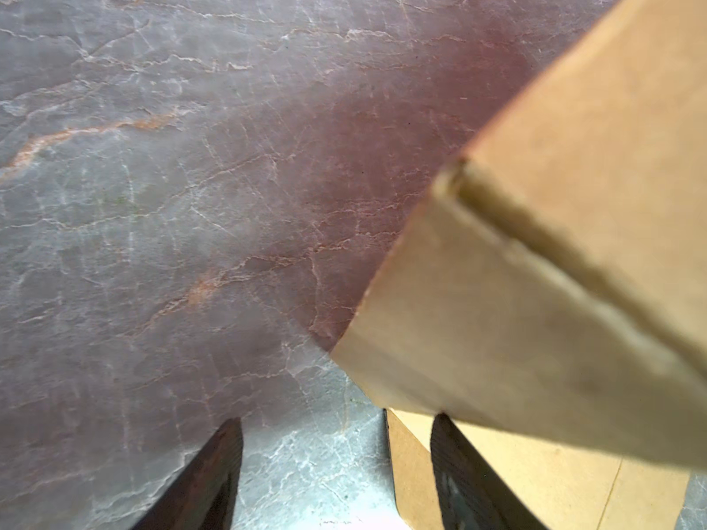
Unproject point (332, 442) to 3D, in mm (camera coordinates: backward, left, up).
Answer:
(-156, 11, -86)

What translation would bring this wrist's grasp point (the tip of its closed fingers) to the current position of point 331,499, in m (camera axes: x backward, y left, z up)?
(-0.055, 0.005, -0.059)

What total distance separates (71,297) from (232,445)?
0.396ft

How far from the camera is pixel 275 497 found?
0.467 ft

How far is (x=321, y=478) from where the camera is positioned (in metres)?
0.15

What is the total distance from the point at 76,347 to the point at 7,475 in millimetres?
51

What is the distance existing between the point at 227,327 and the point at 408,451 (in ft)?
0.37

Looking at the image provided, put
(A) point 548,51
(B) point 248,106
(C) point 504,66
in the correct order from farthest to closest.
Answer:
(A) point 548,51, (C) point 504,66, (B) point 248,106

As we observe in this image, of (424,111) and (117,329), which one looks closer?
(117,329)

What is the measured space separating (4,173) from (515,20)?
0.40 m

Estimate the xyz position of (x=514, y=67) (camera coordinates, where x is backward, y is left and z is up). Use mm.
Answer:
(-271, -141, 163)

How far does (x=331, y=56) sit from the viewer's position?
0.22m

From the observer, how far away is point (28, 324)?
0.427ft

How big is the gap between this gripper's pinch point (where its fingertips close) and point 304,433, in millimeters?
68

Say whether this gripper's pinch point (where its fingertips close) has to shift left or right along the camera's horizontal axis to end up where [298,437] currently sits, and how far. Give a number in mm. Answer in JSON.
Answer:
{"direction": "left", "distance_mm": 22}

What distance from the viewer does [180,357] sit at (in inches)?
5.70

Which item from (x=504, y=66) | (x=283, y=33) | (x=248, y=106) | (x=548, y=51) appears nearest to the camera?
(x=248, y=106)

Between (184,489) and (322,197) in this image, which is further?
(322,197)

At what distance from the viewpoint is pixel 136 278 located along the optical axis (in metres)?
0.15

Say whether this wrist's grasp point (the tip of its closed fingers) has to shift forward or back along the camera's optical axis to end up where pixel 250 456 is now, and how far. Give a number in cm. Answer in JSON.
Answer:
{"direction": "forward", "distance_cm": 4.9}

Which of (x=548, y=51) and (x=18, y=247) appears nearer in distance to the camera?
(x=18, y=247)

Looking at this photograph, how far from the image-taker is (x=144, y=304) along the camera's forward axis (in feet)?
0.48

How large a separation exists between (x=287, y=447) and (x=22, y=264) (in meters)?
0.15

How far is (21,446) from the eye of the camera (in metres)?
0.12

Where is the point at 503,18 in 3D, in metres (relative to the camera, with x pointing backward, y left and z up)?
(-0.285, -0.138, 0.215)

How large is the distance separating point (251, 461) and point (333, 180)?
154 mm

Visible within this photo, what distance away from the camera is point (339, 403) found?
161 millimetres
